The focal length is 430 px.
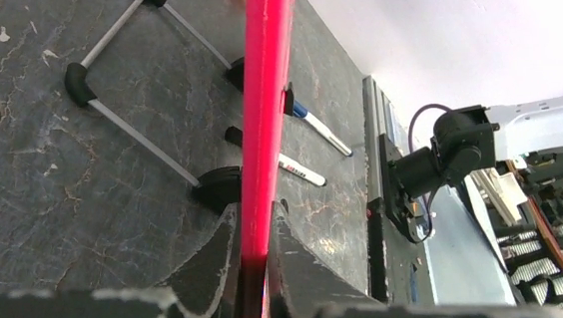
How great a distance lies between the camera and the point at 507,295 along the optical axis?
0.957 metres

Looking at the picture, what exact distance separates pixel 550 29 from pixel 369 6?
0.329 metres

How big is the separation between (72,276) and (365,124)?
0.601m

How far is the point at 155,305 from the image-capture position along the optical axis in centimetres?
3.2

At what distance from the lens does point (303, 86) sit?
54.1 cm

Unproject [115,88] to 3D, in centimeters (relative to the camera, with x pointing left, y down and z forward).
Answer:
(10.4, -4.4, 26.4)

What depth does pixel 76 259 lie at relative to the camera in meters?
0.192

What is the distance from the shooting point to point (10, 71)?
0.682 ft

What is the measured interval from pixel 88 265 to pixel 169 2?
251 millimetres

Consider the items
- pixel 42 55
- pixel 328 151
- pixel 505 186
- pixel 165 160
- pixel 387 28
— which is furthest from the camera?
pixel 505 186

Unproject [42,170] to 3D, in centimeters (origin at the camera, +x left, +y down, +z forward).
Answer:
(11.3, 0.6, 19.8)

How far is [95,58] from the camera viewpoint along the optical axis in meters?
0.261

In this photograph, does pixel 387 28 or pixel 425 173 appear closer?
pixel 425 173

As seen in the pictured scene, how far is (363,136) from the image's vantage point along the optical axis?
25.75 inches

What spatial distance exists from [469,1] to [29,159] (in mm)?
795

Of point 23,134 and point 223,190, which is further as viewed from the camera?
point 223,190

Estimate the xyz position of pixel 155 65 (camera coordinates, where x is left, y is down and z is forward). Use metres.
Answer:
(0.092, -0.068, 0.308)

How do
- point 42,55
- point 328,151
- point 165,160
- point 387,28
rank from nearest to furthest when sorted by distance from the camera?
1. point 42,55
2. point 165,160
3. point 328,151
4. point 387,28

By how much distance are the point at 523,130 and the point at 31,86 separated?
546 millimetres

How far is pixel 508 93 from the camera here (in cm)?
88.6

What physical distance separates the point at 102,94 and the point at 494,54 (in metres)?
0.795

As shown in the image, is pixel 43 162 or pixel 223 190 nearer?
pixel 43 162

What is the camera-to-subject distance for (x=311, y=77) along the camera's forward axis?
0.583 m
